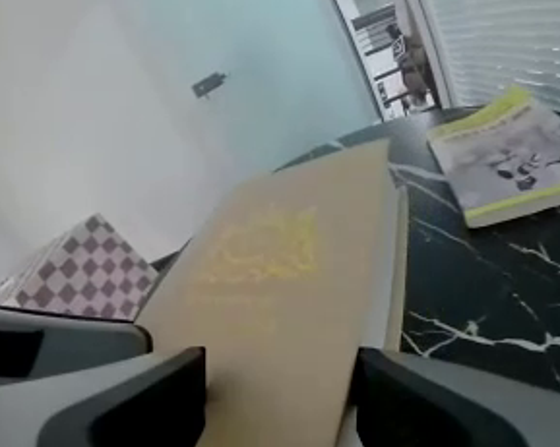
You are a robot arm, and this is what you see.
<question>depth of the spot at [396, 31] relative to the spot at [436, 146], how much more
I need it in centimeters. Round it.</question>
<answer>53</answer>
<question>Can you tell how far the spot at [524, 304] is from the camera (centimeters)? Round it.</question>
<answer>20</answer>
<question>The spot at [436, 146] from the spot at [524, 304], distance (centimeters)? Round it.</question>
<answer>31</answer>
